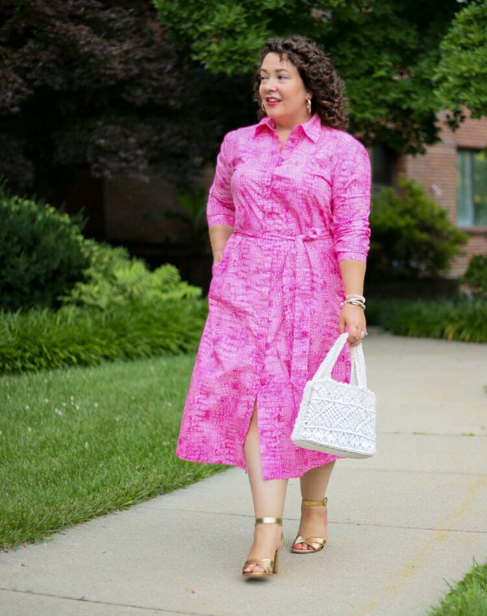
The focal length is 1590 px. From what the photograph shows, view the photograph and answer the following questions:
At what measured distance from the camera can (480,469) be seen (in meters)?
8.63

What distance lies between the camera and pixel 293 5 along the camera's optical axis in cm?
1648

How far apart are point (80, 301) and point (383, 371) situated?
335cm

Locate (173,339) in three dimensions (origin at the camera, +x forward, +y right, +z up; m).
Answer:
(15.52, -0.69, -0.31)

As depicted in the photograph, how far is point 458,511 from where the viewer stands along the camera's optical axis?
7.28 metres

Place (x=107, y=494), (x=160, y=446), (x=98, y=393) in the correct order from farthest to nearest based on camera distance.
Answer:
(x=98, y=393) → (x=160, y=446) → (x=107, y=494)

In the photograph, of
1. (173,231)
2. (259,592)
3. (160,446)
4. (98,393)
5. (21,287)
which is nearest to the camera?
(259,592)

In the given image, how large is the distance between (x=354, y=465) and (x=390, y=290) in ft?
53.3

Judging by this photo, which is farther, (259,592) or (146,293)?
(146,293)

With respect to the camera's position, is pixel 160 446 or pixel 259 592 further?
pixel 160 446

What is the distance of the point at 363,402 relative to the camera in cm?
565

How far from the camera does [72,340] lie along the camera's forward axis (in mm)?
14219

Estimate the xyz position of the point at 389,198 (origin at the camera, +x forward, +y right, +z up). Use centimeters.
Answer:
(2688, 246, 184)

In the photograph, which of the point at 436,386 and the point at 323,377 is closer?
the point at 323,377

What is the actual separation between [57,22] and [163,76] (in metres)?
1.82

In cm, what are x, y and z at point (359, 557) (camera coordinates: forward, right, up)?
(627, 46, -98)

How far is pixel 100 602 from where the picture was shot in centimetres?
544

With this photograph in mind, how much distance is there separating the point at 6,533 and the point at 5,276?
856 cm

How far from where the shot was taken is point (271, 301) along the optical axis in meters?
6.03

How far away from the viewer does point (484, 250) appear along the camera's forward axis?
115ft

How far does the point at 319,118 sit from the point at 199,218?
20071mm

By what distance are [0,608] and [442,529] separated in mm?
2225

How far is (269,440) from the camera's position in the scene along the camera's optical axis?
588 centimetres
